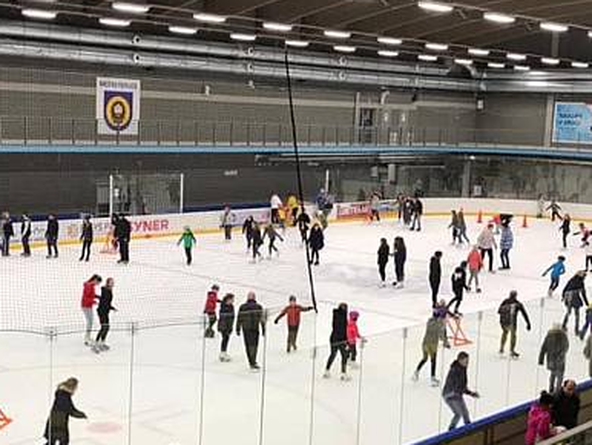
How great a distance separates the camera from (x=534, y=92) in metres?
48.8

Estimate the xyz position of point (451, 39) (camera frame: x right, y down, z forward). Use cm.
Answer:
(558, -657, 3689)

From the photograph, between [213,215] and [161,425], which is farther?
[213,215]

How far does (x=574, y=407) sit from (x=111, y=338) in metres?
5.33

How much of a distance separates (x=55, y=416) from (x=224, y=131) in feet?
91.8

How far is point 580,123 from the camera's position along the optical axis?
156 ft

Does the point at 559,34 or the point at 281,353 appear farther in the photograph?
the point at 559,34

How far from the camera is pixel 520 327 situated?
45.9 feet

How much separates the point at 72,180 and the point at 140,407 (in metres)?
22.4

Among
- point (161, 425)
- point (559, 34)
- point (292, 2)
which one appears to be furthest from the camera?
point (559, 34)

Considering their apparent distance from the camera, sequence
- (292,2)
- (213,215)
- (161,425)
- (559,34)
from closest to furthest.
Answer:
(161,425) → (292,2) → (213,215) → (559,34)

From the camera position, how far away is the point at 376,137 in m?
45.5

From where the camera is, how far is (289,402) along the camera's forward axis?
11.2 metres

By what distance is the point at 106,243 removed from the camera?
2885 centimetres

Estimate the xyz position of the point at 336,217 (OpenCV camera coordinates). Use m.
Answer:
(1.55, -0.19, 38.87)

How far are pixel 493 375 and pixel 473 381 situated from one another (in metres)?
0.49

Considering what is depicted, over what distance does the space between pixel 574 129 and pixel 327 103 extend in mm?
12321

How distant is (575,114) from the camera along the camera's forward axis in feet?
157

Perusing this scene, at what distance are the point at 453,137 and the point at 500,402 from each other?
3751 cm

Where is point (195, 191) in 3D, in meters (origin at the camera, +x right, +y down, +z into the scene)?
(-3.63, -1.12, 36.32)

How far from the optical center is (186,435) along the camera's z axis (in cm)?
1089

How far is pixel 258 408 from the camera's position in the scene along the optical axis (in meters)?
11.0

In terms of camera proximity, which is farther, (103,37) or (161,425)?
(103,37)
